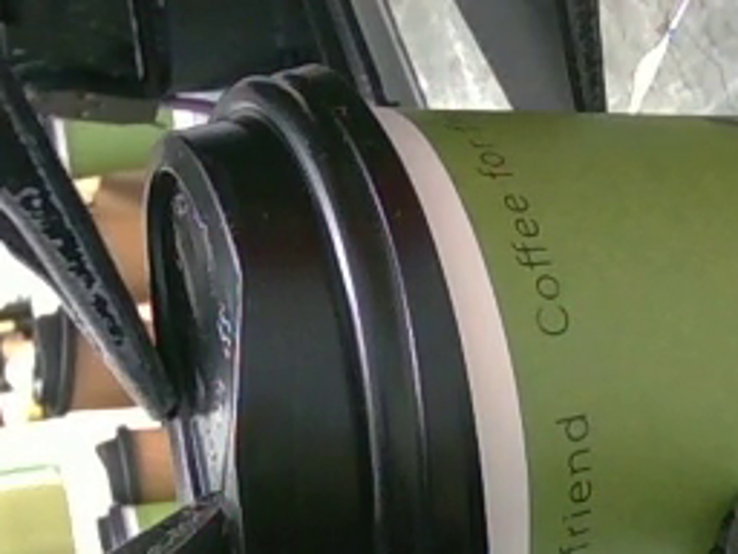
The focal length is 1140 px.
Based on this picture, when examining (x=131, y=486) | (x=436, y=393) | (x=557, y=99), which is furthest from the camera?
(x=131, y=486)

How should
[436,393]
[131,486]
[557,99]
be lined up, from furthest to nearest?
[131,486], [557,99], [436,393]

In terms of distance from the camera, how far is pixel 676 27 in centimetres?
25.3

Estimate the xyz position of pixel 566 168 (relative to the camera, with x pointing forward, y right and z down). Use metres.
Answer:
(0.139, 0.024, -0.013)

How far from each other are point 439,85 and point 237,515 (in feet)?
0.98

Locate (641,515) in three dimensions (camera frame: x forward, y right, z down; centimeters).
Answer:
(13.1, 3.2, 2.8)

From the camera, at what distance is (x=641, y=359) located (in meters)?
0.13

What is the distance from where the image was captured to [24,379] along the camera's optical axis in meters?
2.81

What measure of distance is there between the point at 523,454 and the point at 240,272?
0.04m

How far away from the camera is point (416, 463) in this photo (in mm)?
120

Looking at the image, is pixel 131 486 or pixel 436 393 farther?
pixel 131 486

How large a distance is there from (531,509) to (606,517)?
1.1 cm

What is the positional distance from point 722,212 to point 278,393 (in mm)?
62

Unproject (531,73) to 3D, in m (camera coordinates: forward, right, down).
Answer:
(0.200, 0.029, -0.035)

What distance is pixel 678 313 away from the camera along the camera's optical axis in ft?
0.43

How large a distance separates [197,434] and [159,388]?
17 millimetres

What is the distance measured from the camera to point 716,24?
0.24 metres

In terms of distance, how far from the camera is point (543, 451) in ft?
0.41

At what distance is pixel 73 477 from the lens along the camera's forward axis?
266.1cm

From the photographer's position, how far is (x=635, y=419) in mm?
128
